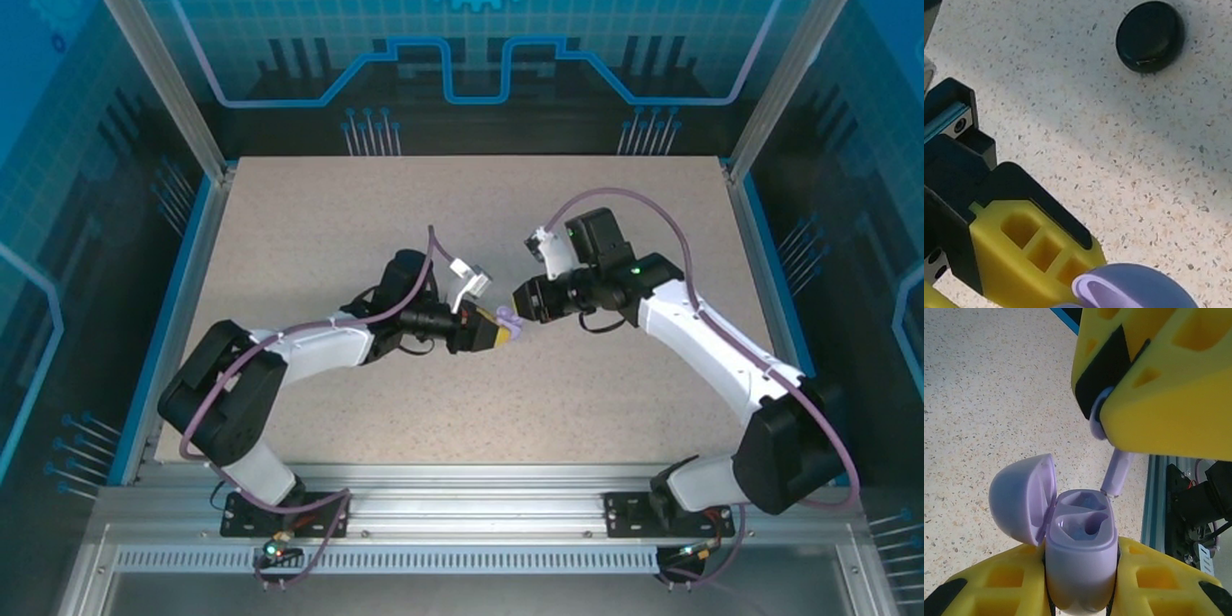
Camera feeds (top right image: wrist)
how wide the round black case at pixel <1150, 36> is in centimetres? A rough figure will do.
about 5 cm
Please report the distance between the lens and the round black case at pixel <1150, 36>. I need it in centimetres. A rough figure will do.
about 29 cm
